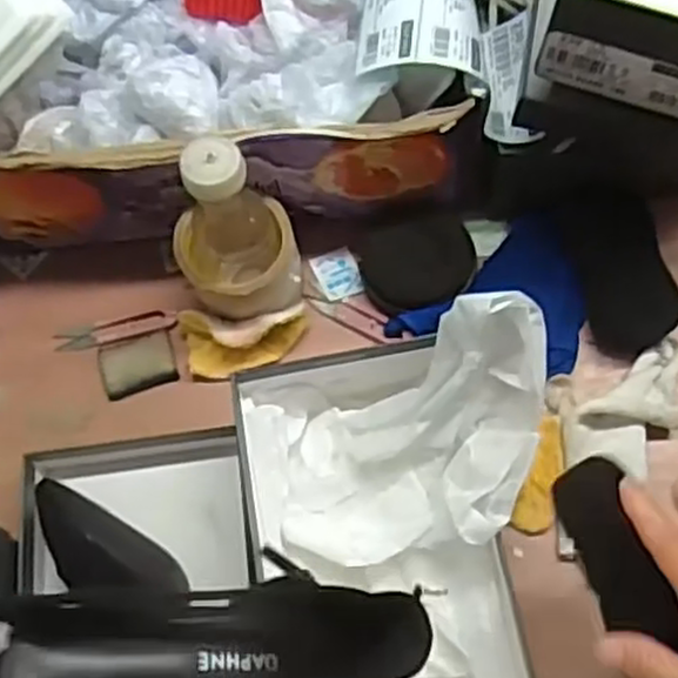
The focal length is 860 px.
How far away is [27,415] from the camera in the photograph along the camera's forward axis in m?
0.69

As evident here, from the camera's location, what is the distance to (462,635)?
1.812 feet

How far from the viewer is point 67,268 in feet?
2.46

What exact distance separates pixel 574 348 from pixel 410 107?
221 mm

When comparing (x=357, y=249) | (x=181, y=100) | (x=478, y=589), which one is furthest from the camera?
(x=357, y=249)

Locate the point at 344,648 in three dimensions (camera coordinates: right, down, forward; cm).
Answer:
(0.3, 13.8, 37.7)

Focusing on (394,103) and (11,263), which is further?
(11,263)

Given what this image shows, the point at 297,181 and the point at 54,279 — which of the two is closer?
the point at 297,181

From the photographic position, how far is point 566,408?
634 mm

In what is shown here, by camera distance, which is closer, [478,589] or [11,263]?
[478,589]

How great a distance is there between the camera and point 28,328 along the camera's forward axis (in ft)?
2.35

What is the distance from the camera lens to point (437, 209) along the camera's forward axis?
711mm

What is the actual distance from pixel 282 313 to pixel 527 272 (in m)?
0.20

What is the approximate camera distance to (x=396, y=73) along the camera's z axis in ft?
1.98

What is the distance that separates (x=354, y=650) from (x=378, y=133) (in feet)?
1.20

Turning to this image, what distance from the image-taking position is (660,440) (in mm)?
648

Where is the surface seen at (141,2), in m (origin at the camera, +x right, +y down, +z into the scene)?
(-0.144, -0.247, 0.651)

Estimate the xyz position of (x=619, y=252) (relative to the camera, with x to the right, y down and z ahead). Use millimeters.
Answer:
(217, -67, 654)

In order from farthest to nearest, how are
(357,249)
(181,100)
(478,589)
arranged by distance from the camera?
(357,249) → (181,100) → (478,589)

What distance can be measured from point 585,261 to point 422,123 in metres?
0.17

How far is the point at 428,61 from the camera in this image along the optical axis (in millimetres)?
577

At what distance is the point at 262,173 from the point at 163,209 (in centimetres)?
8.9

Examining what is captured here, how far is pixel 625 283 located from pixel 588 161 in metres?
0.10
